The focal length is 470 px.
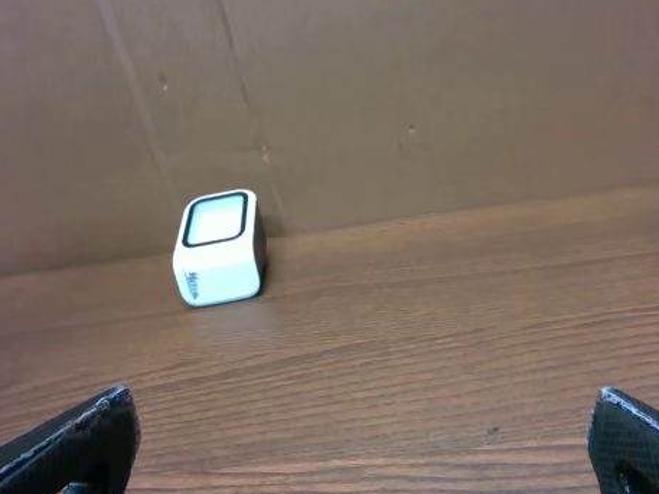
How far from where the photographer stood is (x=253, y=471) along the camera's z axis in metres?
0.31

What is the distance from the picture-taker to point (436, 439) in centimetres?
30.2

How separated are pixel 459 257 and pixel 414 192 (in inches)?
5.39

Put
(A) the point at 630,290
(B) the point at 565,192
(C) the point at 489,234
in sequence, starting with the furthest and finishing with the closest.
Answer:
(B) the point at 565,192
(C) the point at 489,234
(A) the point at 630,290

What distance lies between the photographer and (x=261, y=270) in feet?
1.77

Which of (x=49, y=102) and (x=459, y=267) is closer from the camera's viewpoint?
(x=459, y=267)

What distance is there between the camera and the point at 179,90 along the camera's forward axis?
0.59 meters

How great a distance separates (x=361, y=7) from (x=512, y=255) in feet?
1.06

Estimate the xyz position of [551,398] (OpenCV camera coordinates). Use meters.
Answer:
(0.152, 0.103, 0.309)

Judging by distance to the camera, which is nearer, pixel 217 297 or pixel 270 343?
pixel 270 343

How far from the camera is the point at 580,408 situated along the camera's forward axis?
0.973ft

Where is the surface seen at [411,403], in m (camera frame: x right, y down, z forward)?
(0.060, 0.113, 0.334)

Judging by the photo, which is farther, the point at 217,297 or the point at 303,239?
the point at 303,239

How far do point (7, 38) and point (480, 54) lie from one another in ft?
1.86

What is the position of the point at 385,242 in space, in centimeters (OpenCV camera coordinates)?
(7.0, -0.6, 57.6)

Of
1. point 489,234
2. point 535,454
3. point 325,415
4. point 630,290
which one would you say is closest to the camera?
point 535,454

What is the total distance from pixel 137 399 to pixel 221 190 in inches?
12.35

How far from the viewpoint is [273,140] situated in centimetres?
60.2

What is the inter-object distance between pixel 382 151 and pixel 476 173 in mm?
123

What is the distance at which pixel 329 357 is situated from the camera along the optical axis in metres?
0.40

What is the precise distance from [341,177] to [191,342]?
0.913 ft

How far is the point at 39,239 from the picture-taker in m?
0.72

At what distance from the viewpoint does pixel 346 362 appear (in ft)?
1.28
